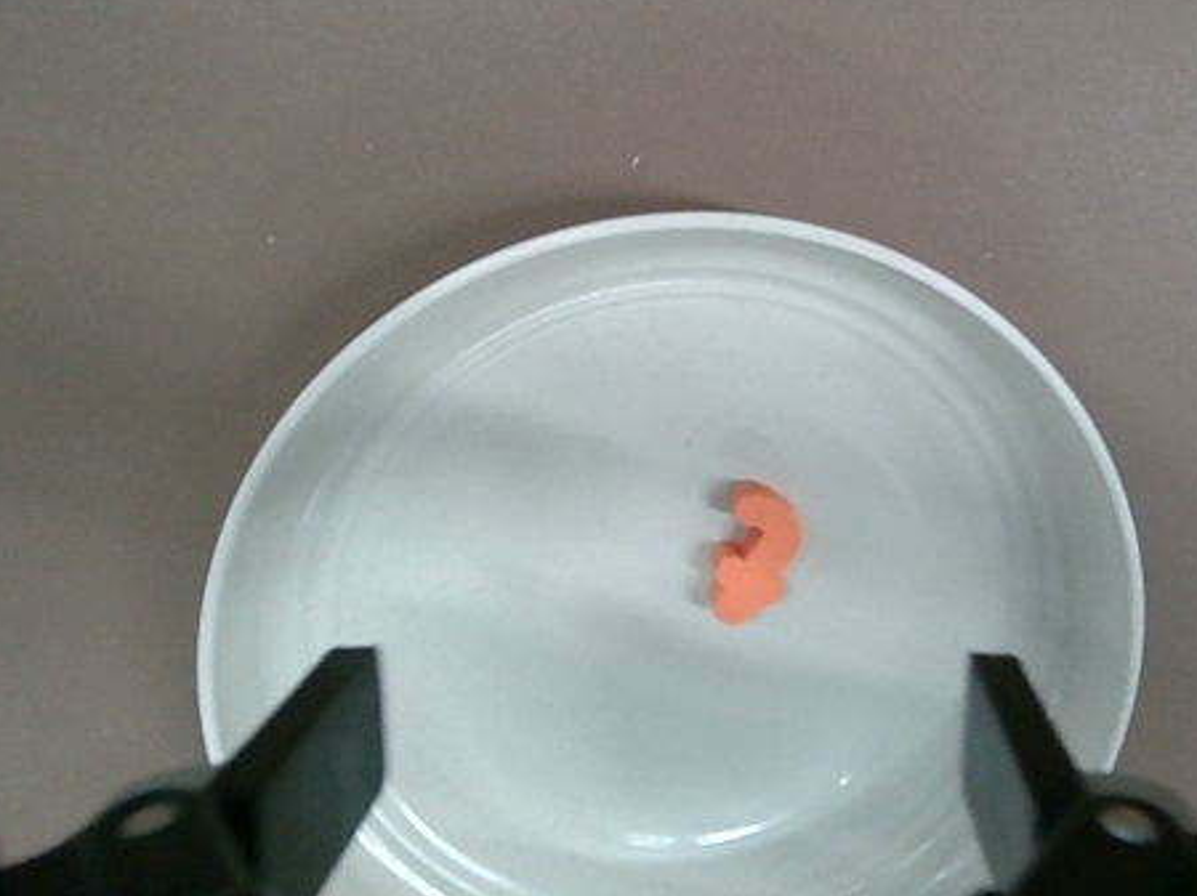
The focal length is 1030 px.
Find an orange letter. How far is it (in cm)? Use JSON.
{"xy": [756, 554], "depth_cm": 22.8}
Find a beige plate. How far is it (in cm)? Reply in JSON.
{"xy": [426, 437], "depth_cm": 21.6}
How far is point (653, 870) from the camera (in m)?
0.248
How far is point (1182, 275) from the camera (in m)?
0.238
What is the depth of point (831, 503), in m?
0.233
